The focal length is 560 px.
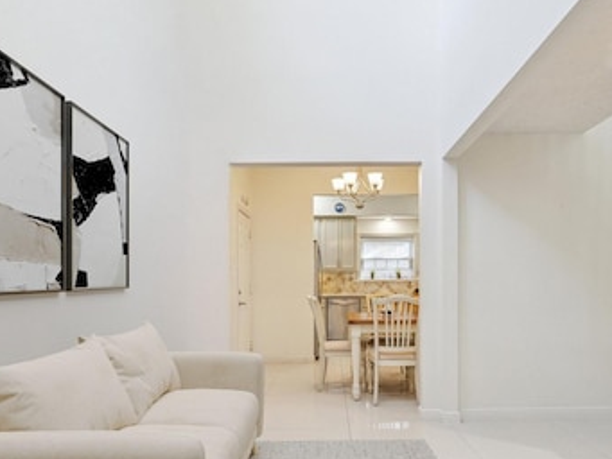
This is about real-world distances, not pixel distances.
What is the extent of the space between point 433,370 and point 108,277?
2.66m

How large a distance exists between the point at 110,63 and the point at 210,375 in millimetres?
1900

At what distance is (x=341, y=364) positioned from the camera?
298 inches

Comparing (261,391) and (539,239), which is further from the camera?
(539,239)

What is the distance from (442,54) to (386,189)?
4056 mm

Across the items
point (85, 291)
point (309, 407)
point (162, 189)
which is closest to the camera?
point (85, 291)

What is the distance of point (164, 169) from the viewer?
422 cm

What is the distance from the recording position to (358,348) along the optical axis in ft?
17.3

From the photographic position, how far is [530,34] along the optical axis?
2356 mm

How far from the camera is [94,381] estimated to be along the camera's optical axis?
2224 millimetres

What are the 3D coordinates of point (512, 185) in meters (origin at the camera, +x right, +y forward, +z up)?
(1.72, 4.60, 0.36)

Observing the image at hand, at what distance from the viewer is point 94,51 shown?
10.3 feet

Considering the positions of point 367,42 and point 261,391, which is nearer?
point 261,391

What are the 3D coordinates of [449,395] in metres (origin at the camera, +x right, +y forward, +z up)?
(1.17, 4.35, -1.36)

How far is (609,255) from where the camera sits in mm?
4467

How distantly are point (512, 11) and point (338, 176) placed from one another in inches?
227

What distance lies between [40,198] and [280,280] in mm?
5708

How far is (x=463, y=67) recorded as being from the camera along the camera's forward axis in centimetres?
373

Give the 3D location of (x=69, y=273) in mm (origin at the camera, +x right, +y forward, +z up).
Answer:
(-1125, 2724, -220)

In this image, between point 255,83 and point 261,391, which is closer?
point 261,391

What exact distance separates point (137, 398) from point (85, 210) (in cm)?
99

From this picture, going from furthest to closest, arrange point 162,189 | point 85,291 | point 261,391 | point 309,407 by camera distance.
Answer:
point 309,407, point 162,189, point 261,391, point 85,291

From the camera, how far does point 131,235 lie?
11.9ft
